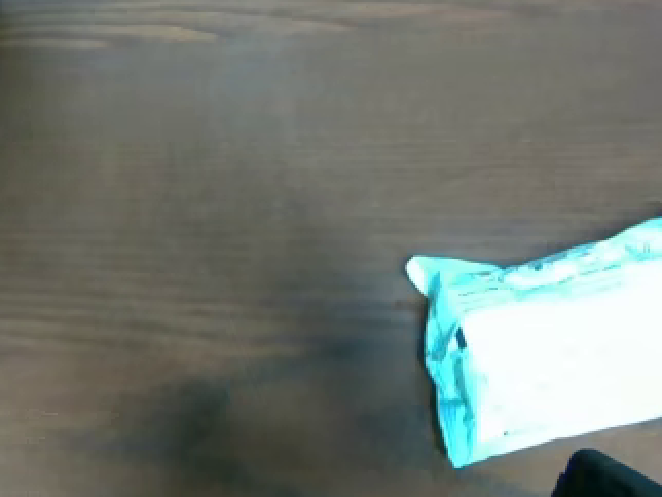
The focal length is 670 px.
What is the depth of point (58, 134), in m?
0.344
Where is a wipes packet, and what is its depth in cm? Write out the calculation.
Position in the image: (589, 339)
Edges: (596, 242), (631, 422)
Span in pixels = sqrt((631 - 596)^2 + (422 - 242)^2) = 183 px
Actual span: about 6.7 cm
Distance from the camera = focal length * actual span / span in pixels = 670 * 6.7 / 183 = 24.5 cm
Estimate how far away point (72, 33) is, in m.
0.380
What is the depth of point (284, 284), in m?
0.288
